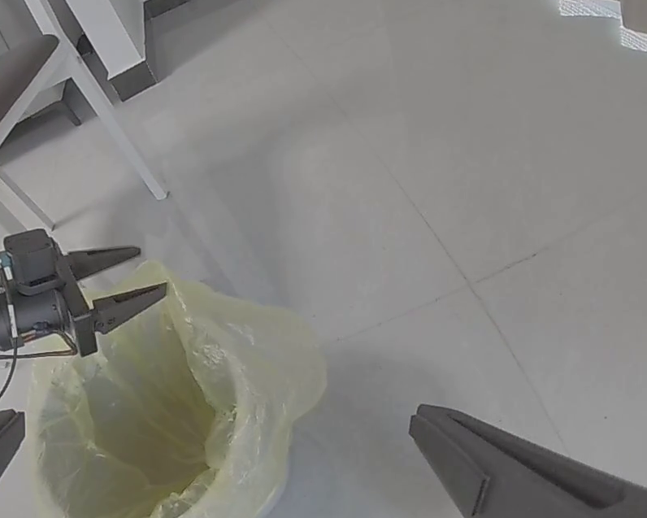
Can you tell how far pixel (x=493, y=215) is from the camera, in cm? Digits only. 67.5
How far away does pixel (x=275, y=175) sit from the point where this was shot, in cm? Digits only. 84.2
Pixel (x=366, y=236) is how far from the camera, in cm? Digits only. 70.6
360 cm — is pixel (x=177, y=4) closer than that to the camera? Yes.
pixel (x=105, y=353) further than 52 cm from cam No.
